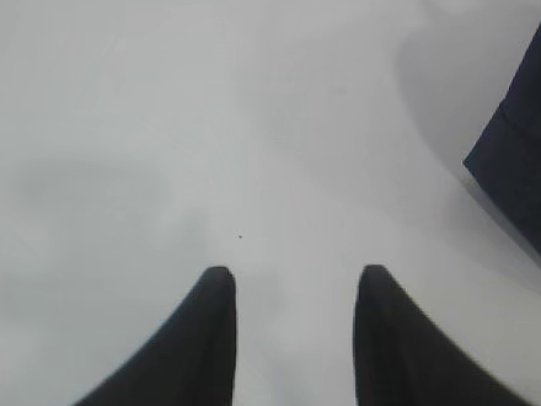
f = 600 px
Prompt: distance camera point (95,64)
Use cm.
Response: The camera sees point (95,64) at a depth of 51.5 cm.

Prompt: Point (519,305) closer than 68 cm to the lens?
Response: yes

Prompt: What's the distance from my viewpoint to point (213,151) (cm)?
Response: Point (213,151) is at a depth of 45.4 cm.

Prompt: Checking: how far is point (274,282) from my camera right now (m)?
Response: Point (274,282) lies at roughly 0.394 m from the camera.

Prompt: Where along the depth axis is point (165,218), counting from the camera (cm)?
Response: Seen from the camera, point (165,218) lies at a depth of 42.6 cm.

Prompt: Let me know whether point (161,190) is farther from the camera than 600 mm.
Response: no

